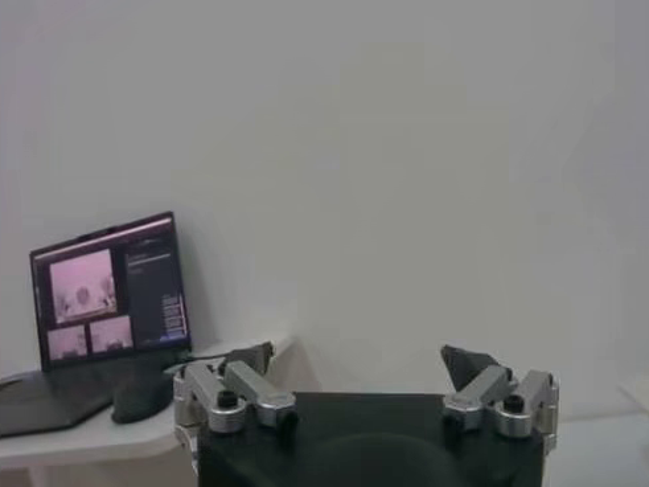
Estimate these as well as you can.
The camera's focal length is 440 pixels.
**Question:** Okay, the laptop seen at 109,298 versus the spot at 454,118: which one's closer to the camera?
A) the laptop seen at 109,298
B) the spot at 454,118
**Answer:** B

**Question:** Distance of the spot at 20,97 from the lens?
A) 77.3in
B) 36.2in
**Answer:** B

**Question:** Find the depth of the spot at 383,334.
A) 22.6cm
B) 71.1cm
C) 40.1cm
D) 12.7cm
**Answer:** B

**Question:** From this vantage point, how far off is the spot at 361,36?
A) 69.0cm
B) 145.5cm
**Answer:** A

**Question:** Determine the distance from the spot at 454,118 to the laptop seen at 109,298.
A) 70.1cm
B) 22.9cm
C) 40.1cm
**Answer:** A

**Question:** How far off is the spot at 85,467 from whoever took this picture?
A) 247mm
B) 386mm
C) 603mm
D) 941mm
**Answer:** D

